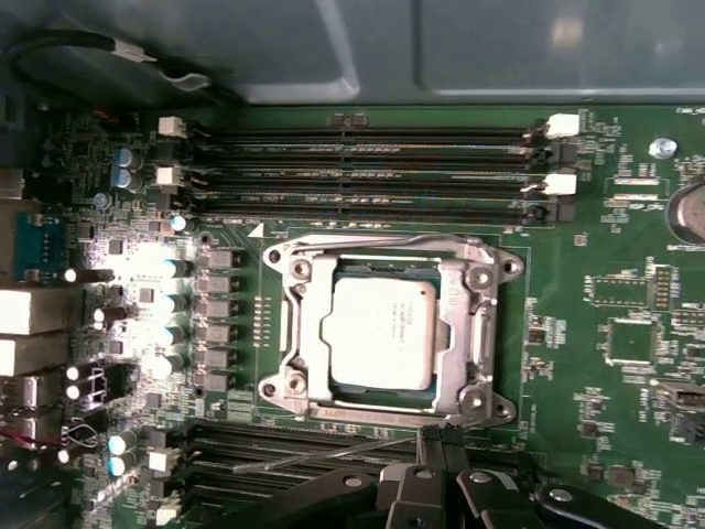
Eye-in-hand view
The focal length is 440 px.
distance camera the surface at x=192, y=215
18.5 cm
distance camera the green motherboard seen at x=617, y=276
16.2 cm
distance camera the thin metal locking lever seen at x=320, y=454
17.6 cm
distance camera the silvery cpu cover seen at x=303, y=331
17.4 cm
